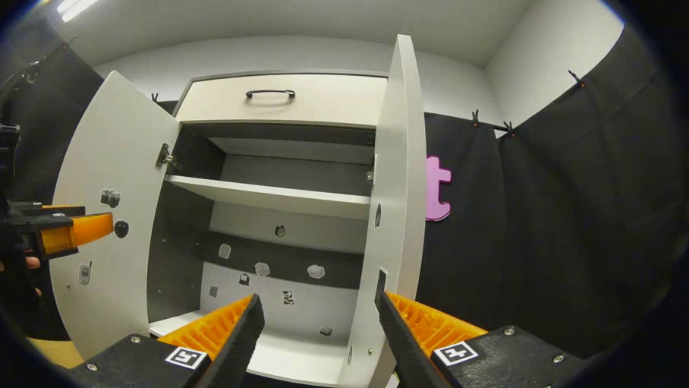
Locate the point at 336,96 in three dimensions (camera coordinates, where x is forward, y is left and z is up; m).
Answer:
(0.517, 0.014, 0.252)

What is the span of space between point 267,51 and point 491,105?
2.015m

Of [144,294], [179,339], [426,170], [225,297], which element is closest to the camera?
[179,339]

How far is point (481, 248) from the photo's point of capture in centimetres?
87.7

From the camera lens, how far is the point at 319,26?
5.580ft

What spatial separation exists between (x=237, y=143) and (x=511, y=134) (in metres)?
1.230

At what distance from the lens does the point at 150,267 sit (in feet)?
1.467

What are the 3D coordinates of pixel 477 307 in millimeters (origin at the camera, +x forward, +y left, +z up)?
(794, -563, -528)

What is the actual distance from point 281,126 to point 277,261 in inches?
18.14

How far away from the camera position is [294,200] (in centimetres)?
48.2

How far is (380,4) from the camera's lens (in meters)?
1.400

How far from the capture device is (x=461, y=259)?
87.4 cm

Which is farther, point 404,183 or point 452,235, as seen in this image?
point 452,235

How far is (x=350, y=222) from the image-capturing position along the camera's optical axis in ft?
2.370

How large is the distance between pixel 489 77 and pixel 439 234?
1996 mm

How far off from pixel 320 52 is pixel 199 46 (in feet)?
4.425

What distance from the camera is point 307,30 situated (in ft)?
5.778

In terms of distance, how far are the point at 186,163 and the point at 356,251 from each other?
0.564 meters

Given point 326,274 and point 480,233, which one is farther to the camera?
point 480,233

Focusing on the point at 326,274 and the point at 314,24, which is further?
the point at 314,24

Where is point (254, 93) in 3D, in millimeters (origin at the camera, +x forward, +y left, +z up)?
(517, 215, 278)

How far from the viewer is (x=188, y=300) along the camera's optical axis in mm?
604

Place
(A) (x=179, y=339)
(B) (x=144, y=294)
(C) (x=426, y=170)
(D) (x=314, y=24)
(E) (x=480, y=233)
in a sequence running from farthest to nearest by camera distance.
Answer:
(D) (x=314, y=24) → (E) (x=480, y=233) → (B) (x=144, y=294) → (C) (x=426, y=170) → (A) (x=179, y=339)
